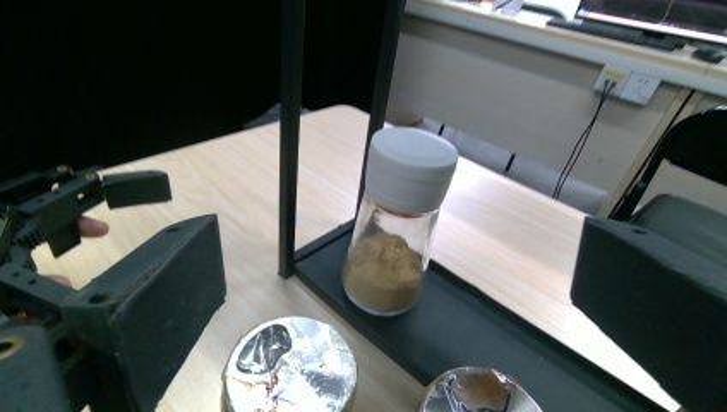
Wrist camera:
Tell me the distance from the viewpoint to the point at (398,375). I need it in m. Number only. 0.331
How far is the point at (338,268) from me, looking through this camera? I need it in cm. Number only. 41.6
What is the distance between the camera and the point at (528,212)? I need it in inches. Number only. 23.2
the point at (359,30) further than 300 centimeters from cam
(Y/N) N
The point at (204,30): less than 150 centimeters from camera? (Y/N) Y
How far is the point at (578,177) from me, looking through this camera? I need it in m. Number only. 1.559
